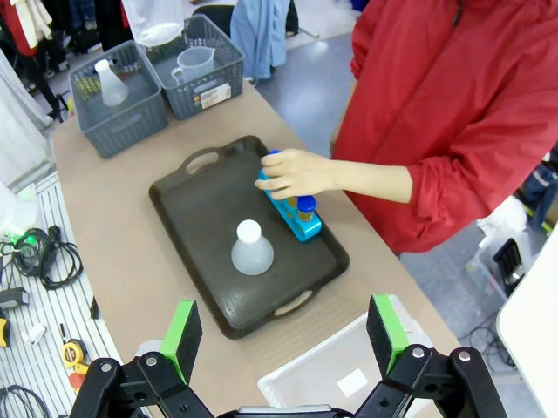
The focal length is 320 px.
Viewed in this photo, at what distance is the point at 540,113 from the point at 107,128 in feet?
2.795

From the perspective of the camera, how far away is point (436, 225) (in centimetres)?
55.7

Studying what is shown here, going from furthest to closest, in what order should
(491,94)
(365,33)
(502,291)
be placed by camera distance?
(502,291)
(365,33)
(491,94)

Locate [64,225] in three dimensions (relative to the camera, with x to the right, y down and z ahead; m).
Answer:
(-0.641, 0.033, 0.790)

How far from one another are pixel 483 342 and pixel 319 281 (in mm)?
1390

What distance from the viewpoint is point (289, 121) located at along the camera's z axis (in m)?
1.974

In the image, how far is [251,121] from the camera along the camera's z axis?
79.1cm

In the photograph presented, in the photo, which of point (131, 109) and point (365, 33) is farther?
point (131, 109)

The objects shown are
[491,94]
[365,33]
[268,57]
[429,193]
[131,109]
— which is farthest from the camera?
[268,57]

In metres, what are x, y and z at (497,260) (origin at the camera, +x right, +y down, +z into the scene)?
(1.102, 0.233, 1.329)

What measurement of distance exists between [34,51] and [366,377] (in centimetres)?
213.3

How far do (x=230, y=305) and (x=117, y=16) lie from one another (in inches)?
67.33

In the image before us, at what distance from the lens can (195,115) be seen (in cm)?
80.0

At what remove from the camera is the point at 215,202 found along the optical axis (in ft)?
2.246

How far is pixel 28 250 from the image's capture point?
73.0 centimetres

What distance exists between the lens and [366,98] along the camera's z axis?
593mm

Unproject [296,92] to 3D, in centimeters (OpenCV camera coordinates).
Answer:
(11.3, -85.2, 209.5)

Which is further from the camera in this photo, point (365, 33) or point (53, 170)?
point (53, 170)

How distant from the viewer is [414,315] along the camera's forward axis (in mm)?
589

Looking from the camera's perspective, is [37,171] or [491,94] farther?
[37,171]

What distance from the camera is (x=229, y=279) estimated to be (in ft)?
2.008

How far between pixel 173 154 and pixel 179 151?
0.051ft

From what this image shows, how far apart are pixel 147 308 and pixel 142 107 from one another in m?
0.454
